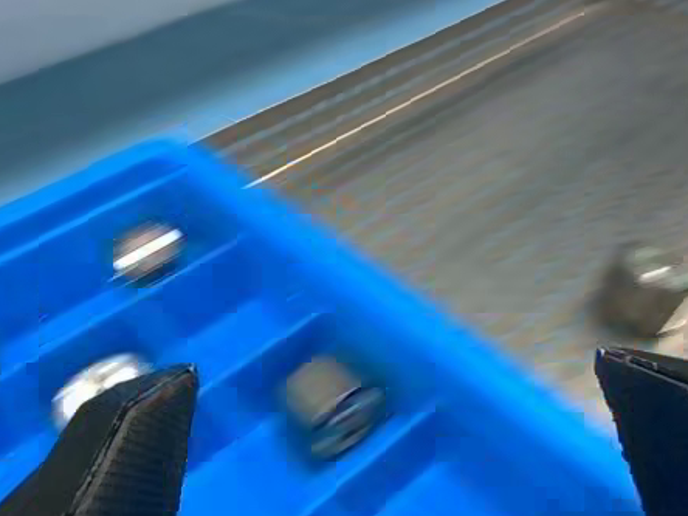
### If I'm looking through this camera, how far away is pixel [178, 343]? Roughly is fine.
27 cm

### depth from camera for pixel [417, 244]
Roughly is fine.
35 cm

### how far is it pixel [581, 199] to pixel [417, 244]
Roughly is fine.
11 cm

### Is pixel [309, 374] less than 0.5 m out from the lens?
yep

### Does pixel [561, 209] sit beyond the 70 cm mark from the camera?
nope

